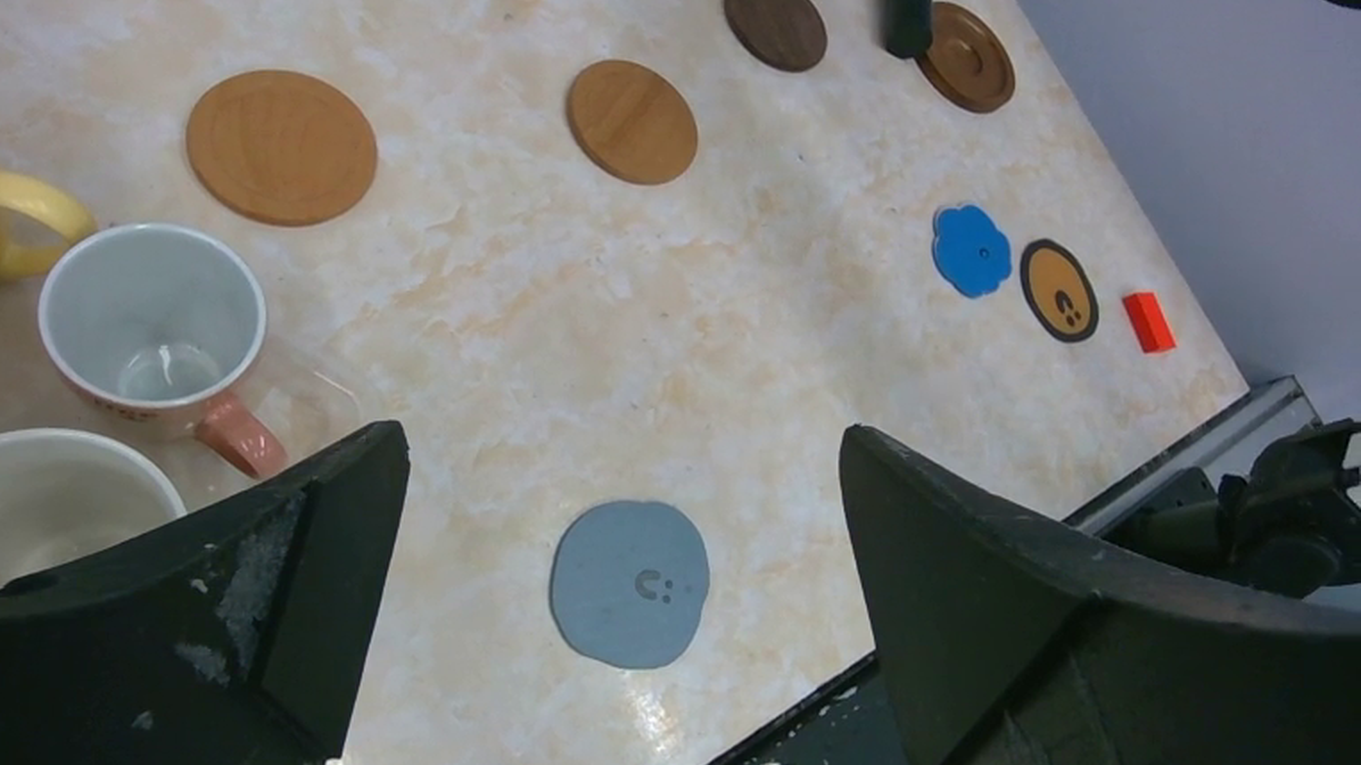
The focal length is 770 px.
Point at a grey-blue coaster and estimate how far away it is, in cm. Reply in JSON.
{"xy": [634, 560], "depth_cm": 39.3}
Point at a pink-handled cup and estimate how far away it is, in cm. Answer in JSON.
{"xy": [150, 302], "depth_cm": 30.9}
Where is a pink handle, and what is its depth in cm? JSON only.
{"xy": [229, 430], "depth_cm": 27.6}
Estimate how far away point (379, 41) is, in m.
0.443
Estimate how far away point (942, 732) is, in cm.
10.0
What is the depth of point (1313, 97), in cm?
63.4
